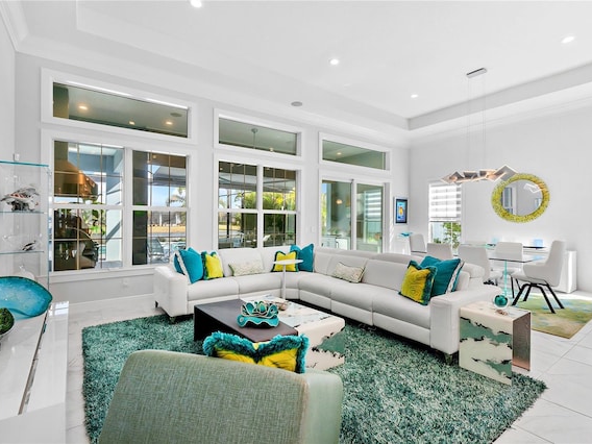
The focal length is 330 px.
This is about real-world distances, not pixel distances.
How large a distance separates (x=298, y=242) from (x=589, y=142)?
5356 millimetres

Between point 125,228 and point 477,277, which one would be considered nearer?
point 477,277

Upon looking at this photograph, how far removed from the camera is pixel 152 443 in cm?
106

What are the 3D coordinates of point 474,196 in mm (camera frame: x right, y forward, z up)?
(3870, 7142, 554)

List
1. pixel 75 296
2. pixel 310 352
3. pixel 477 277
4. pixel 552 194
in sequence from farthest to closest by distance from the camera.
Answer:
pixel 552 194 → pixel 75 296 → pixel 477 277 → pixel 310 352

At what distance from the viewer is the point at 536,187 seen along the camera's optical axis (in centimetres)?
623

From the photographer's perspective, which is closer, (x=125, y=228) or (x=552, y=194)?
(x=125, y=228)

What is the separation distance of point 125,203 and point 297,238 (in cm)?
311

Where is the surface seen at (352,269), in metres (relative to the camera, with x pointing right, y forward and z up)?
(0.75, 4.36, -0.62)

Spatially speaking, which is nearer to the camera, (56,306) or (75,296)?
(56,306)

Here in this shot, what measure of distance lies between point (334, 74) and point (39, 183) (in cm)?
417

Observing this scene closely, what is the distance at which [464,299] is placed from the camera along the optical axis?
9.38 ft

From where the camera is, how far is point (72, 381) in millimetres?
2481

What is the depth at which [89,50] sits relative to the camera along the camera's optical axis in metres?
4.18

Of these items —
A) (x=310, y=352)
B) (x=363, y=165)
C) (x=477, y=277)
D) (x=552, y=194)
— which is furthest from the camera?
(x=363, y=165)

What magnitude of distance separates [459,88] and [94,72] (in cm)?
566

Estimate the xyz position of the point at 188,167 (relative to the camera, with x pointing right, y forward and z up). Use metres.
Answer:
(-1.70, 5.31, 0.87)

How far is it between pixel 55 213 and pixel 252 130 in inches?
128

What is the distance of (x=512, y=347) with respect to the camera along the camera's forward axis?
2.53m

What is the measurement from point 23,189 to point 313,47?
12.1 feet

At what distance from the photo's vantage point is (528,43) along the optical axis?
14.0 ft

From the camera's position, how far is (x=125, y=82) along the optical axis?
4690 mm

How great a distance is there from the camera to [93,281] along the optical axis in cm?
453
